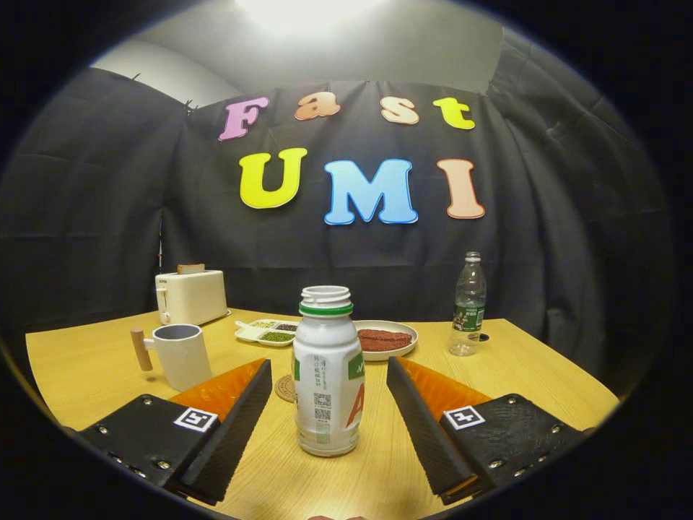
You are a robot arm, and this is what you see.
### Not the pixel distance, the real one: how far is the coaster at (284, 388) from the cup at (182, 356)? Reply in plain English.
They're about 6.0 inches apart.

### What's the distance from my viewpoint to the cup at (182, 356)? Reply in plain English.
Looks like 8.9 inches.

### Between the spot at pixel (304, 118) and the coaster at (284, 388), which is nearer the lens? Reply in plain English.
Looks like the coaster at (284, 388).

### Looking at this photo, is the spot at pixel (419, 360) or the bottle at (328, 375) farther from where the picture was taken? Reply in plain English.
It would be the spot at pixel (419, 360).

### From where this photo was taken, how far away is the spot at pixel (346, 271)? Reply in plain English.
Roughly 31.9 inches.

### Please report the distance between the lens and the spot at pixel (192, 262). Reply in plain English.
35.0 inches, roughly.

